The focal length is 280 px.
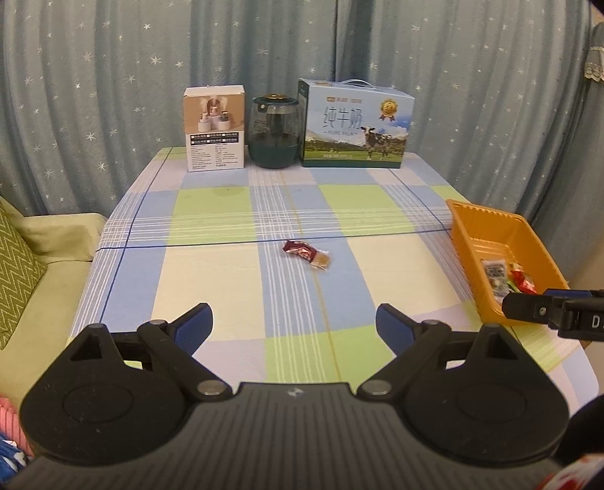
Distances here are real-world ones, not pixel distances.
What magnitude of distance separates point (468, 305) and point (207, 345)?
373 mm

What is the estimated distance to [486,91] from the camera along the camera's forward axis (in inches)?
31.72

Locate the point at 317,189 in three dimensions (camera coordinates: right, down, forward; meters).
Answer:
(0.048, -0.103, 0.585)

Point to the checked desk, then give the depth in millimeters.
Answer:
(211, 271), 388 millimeters

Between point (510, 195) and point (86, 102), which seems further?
point (510, 195)

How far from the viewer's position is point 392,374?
0.210ft

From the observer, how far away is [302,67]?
2.108ft

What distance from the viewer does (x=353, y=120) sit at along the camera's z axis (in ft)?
2.004

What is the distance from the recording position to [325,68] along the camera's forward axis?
0.652 m

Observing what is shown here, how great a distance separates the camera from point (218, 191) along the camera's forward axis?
55.2 cm

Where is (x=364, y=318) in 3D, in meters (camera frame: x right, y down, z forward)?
(0.090, 0.103, 0.345)

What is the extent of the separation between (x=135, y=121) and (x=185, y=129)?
322mm

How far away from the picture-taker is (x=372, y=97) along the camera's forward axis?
0.582 m

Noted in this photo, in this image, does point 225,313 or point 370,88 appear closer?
point 225,313

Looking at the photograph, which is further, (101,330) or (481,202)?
(481,202)

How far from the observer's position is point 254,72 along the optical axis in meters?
0.741

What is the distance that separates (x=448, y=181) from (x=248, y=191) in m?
0.908

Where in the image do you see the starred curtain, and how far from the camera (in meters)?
[113,94], 0.634 meters

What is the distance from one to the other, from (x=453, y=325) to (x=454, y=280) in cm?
9.4
